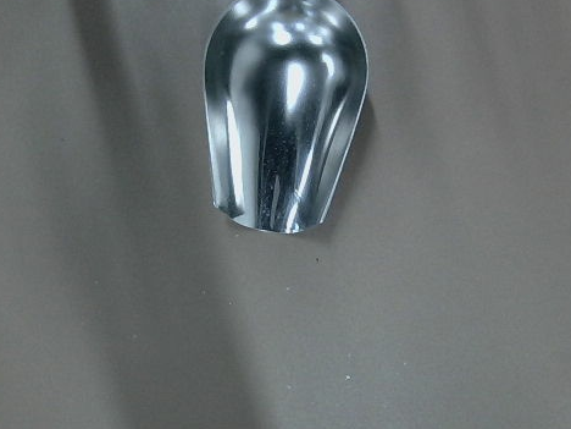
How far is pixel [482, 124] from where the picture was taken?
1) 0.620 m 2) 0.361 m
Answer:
2
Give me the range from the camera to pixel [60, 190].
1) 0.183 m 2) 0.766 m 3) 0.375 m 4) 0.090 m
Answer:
3
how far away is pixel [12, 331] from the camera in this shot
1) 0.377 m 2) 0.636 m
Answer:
1
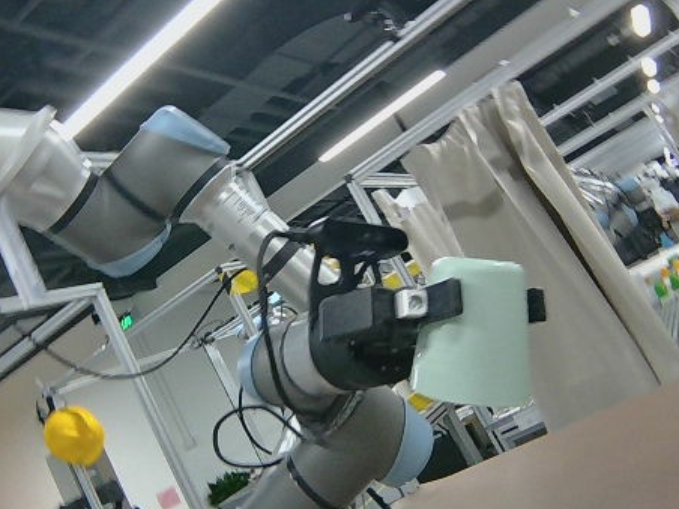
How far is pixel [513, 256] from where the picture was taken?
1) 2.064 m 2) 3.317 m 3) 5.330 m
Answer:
1
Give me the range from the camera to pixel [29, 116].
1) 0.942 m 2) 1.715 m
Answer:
1
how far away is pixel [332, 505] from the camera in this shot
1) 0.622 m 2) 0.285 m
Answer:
1
